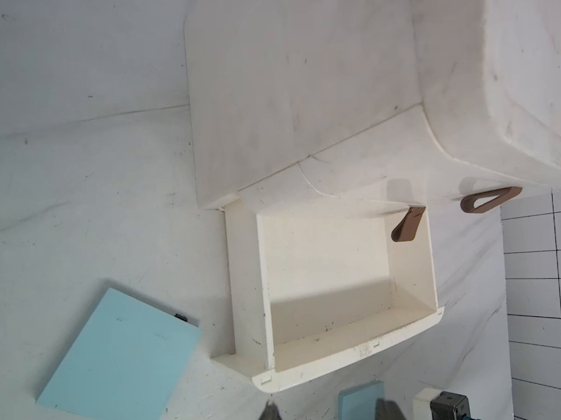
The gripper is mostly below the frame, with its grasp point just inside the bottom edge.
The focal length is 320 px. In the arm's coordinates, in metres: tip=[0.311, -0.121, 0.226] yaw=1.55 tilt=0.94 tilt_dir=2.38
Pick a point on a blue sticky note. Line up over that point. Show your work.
Blue sticky note: pixel (117, 374)
Going straight down, the gripper lands at: (143, 340)
Error right in the image ≈ -0.015 m
Error up in the image ≈ -0.022 m
Image right, in the arm's axes = (cos(yaw), sin(yaw)) = (cos(1.55), sin(1.55)) = (0.021, 1.000)
Image up, in the arm's axes = (-sin(yaw), cos(yaw)) = (-1.000, 0.021)
Move = error right × image right + error up × image up = -0.015 × (0.021, 1.000) + (-0.022) × (-1.000, 0.021) = (0.022, -0.015) m
Goal = tip + move = (0.311, -0.121) + (0.022, -0.015) = (0.333, -0.136) m
Distance to move = √(0.022² + (-0.015)²) = 0.027 m
Lined up before the move (within 0.02 m)? 0.027 ≥ 0.02, so no
